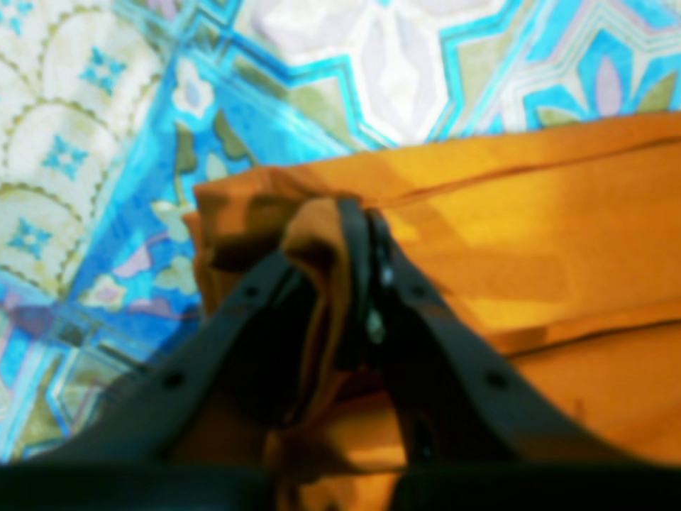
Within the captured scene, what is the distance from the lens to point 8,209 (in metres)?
0.12

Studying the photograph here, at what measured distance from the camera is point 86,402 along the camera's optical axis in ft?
0.45

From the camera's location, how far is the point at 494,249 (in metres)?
0.12

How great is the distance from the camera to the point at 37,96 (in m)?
0.12

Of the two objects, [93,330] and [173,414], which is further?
[93,330]

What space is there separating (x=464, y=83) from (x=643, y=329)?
96 millimetres

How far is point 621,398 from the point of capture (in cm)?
12.0

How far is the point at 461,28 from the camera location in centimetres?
11.1

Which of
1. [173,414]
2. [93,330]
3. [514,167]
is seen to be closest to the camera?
[173,414]

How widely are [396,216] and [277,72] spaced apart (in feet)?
0.18

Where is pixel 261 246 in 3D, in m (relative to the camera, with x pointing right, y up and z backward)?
(-0.023, 0.003, -0.113)

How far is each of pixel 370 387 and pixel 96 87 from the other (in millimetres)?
124

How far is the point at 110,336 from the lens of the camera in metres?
0.13

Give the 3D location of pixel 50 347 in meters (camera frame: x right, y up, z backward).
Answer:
(-0.100, -0.032, -0.133)

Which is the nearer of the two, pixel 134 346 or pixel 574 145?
pixel 574 145

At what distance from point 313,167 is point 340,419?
0.260 ft

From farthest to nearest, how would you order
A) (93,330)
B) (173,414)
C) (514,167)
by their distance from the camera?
(93,330)
(514,167)
(173,414)

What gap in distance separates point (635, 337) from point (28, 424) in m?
0.21

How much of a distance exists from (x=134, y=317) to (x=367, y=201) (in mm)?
88

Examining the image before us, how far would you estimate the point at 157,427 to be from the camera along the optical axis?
0.184 ft

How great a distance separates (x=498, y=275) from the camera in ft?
0.38

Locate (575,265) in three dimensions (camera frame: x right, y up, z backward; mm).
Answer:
(71, -3, -115)
